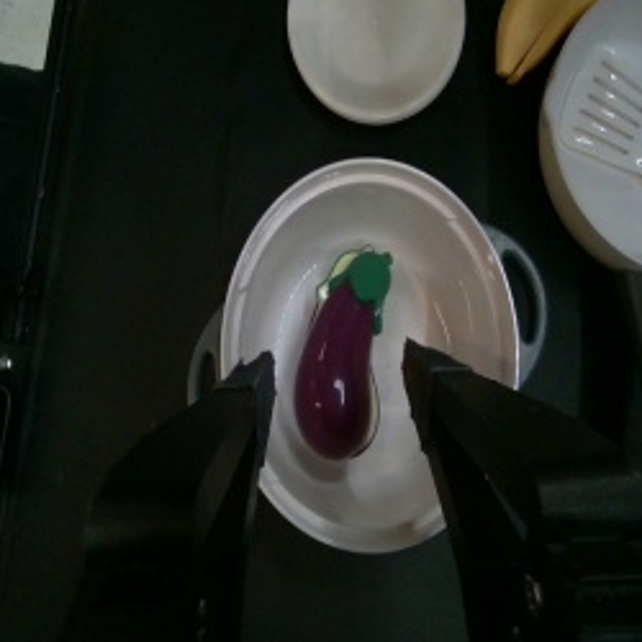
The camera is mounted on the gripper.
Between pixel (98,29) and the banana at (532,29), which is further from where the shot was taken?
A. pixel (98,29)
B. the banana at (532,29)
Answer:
A
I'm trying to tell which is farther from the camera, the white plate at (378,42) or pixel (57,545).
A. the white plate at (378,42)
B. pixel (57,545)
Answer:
A
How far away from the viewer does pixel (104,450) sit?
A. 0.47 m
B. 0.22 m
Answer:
B
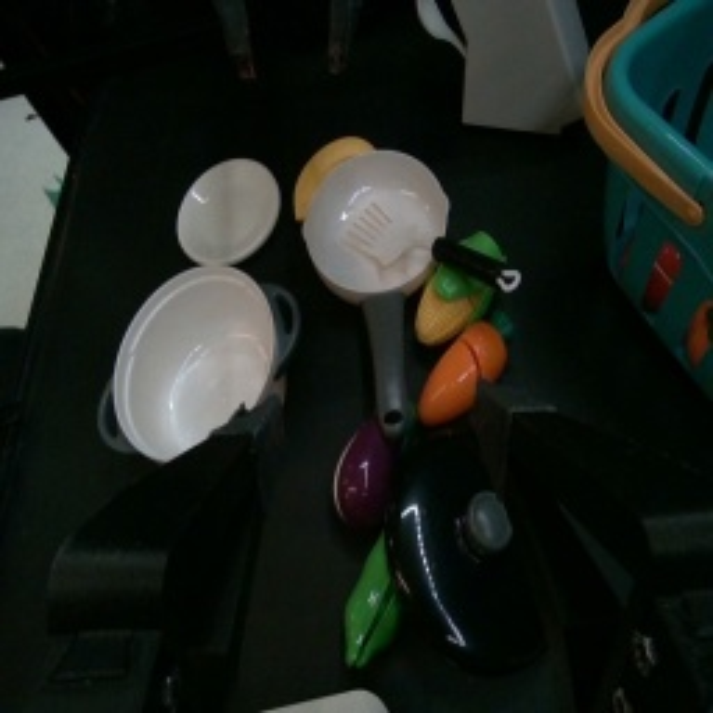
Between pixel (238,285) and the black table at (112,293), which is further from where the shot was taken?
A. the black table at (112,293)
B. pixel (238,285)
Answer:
A
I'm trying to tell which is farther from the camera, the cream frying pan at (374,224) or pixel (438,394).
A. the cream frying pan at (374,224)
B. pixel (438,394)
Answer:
A
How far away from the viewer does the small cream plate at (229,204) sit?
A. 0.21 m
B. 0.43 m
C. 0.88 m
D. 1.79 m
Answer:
B
